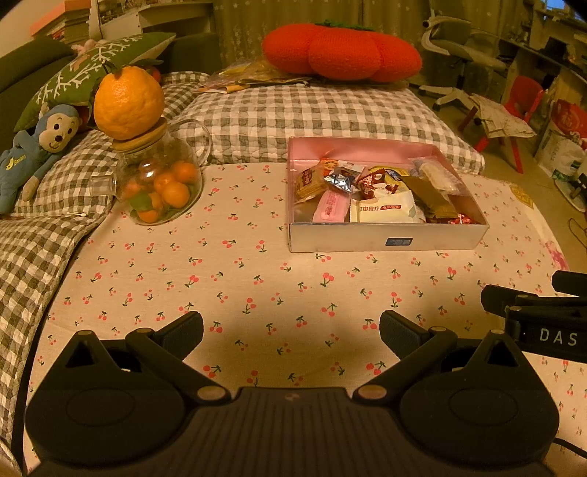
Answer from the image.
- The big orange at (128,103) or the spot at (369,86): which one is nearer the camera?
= big orange at (128,103)
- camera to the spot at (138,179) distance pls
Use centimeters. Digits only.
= 31.1
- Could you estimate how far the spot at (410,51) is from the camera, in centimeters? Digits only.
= 44.2
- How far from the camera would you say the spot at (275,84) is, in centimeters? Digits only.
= 51.0
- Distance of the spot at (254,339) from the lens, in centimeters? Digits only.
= 25.0
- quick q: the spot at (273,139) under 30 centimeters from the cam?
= no
